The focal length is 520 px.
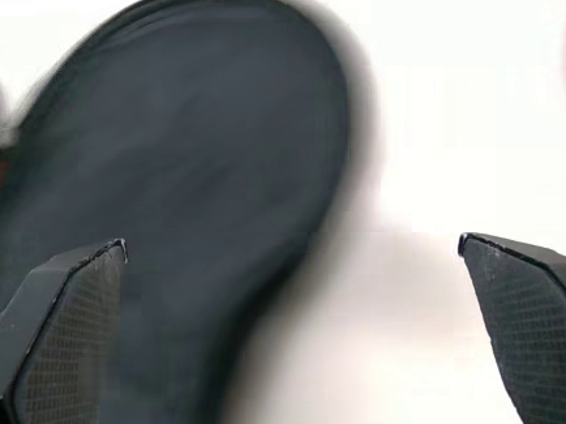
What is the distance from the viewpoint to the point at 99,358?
85 millimetres

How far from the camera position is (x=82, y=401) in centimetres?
7.5

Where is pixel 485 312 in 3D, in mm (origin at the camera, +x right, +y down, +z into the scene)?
(39, 19, 101)

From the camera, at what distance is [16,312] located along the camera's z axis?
0.068 m

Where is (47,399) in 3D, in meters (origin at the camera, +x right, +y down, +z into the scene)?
(-0.031, 0.025, 0.064)

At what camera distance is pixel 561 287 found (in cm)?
7.7

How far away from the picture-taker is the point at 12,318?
0.066m

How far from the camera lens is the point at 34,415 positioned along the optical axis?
0.199 ft

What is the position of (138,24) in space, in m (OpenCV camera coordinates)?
(-0.081, -0.106, 0.282)

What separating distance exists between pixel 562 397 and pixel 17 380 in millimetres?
74

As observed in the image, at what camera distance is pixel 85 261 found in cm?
8.4

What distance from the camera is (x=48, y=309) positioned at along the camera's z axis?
0.068m

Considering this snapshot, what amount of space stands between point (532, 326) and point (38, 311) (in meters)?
0.075

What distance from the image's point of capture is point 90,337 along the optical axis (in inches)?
3.17
